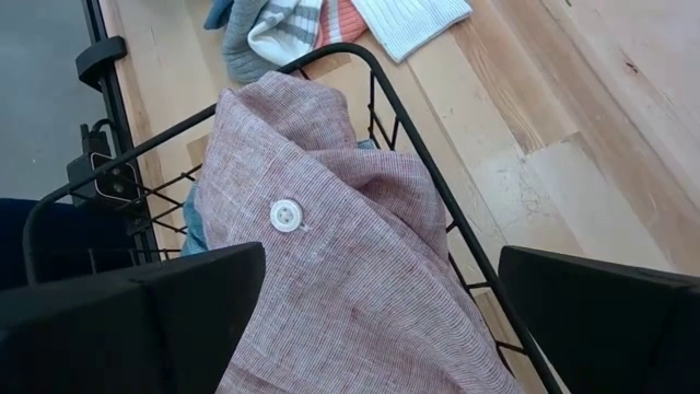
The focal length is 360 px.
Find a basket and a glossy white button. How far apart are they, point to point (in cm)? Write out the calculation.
Basket: pixel (142, 253), depth ≈ 32.3 cm
Glossy white button: pixel (286, 211), depth ≈ 14.1 cm
Difference across the image ≈ 17.1 cm
Depth difference = 32.3 − 14.1 = 18.2 cm
Straight-line distance = √(difference across the image² + depth difference²) = √(17.1² + 18.2²) = 25.0 cm
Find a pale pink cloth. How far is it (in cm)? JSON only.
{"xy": [365, 326], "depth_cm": 15.0}
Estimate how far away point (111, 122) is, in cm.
36.7
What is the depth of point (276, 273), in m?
0.145
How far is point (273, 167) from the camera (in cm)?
14.5
